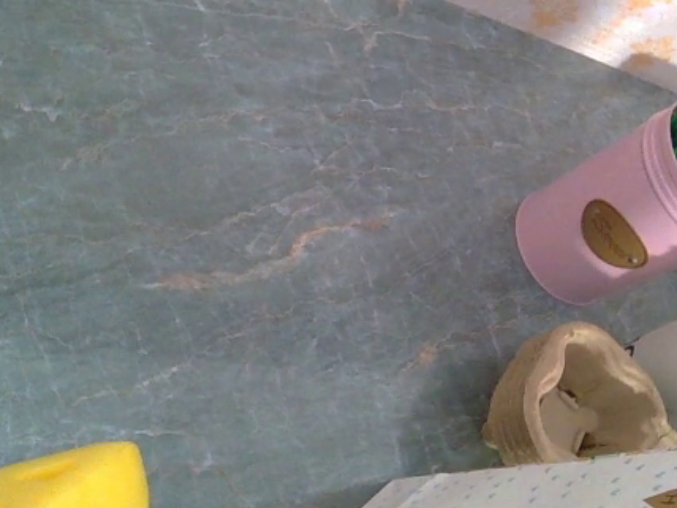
Is the brown oval label beyond where the jaws end up after a 8 in advance along their pointing direction?
Answer:
Yes.
lateral delta fingertips to the brown oval label
Measure in inches. Reply in plain English.
Answer:
5.2 in to the right or so.
